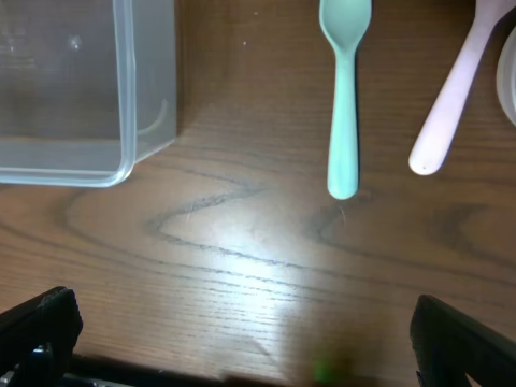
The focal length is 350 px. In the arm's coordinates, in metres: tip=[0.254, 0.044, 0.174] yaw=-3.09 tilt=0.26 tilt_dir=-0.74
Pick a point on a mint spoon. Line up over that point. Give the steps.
Mint spoon: pixel (340, 17)
Going straight down, the gripper lands at: (285, 179)
Gap right in the image ~ 0.033 m
Gap up in the image ~ 0.112 m
Image right, in the arm's axes = (cos(yaw), sin(yaw)) = (cos(-3.09), sin(-3.09)) = (-0.999, -0.052)
Image up, in the arm's axes = (-sin(yaw), cos(yaw)) = (0.052, -0.999)
Move = gap right * image right + gap up * image up = 0.033 * (-0.999, -0.052) + 0.112 * (0.052, -0.999) = (-0.027, -0.114) m
Target = tip + move = (0.254, 0.044) + (-0.027, -0.114) = (0.227, -0.070) m
Length of the move = sqrt((-0.027)**2 + (-0.114)**2) = 0.117 m
Lined up to begin with (within 0.02 m)? 0.117 >= 0.02, so no
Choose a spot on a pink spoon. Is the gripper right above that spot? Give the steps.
Pink spoon: pixel (432, 144)
Going straight down, the gripper lands at: (285, 179)
Gap right in the image ~ 0.100 m
Gap up in the image ~ 0.031 m
Image right, in the arm's axes = (cos(yaw), sin(yaw)) = (cos(-3.09), sin(-3.09)) = (-0.999, -0.052)
Image up, in the arm's axes = (-sin(yaw), cos(yaw)) = (0.052, -0.999)
Move = gap right * image right + gap up * image up = 0.100 * (-0.999, -0.052) + 0.031 * (0.052, -0.999) = (-0.098, -0.036) m
Target = tip + move = (0.254, 0.044) + (-0.098, -0.036) = (0.156, 0.008) m
Length of the move = sqrt((-0.098)**2 + (-0.036)**2) = 0.104 m
Lined up (within 0.02 m)? 0.104 >= 0.02, so no
